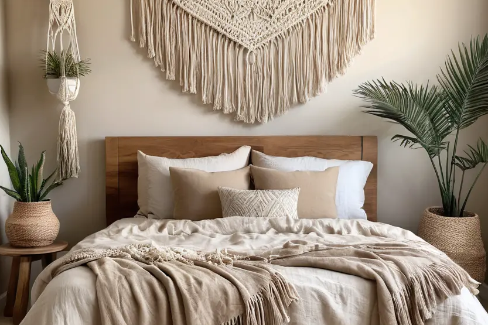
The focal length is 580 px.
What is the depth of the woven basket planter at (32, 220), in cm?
319.3
